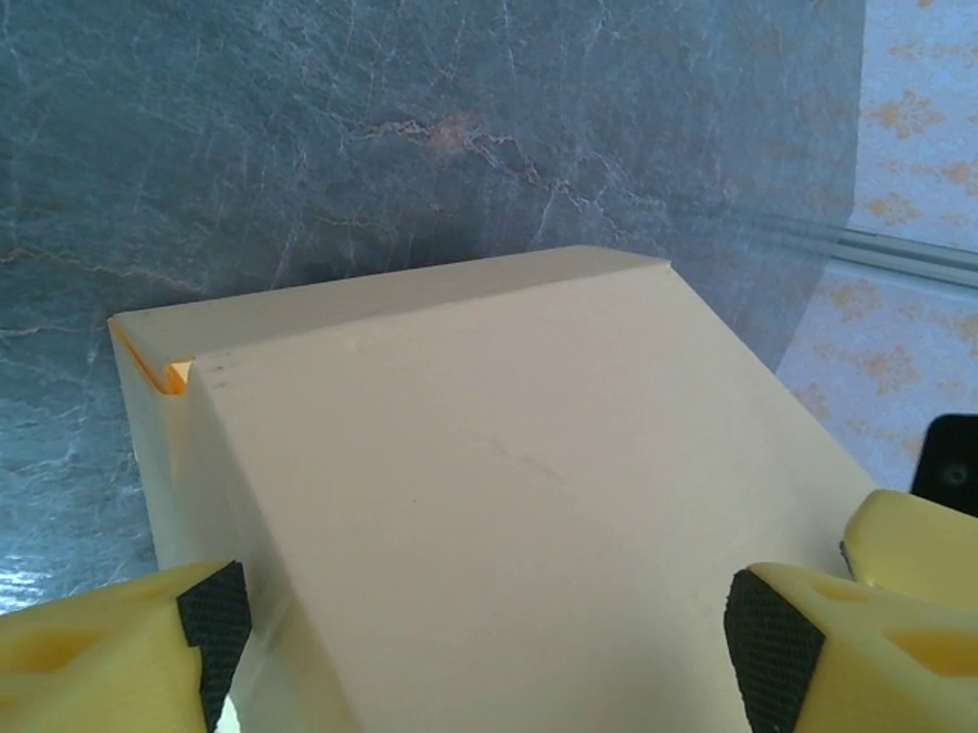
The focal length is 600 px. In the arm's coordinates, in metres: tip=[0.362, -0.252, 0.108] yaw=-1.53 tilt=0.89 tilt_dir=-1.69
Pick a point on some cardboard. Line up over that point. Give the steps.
Cardboard: at (491, 480)
Going straight down, the gripper lands at: (400, 529)
Gap right in the picture ≈ 0.024 m
Gap up in the picture ≈ -0.005 m (measured parallel to the ground, though from here the point appears above the landing spot)
Picture right, in the arm's axes = (cos(yaw), sin(yaw)) = (cos(-1.53), sin(-1.53)) = (0.041, -0.999)
Picture up, in the arm's axes = (-sin(yaw), cos(yaw)) = (0.999, 0.041)
Move = gap right × picture right + gap up × picture up = 0.024 × (0.041, -0.999) + (-0.005) × (0.999, 0.041) = (-0.004, -0.024) m
New position = tip + move = (0.362, -0.252) + (-0.004, -0.024) = (0.358, -0.276) m
Length of the move = √((-0.004)² + (-0.024)²) = 0.024 m
Lined up to begin with (within 0.02 m)? 0.024 ≥ 0.02, so no
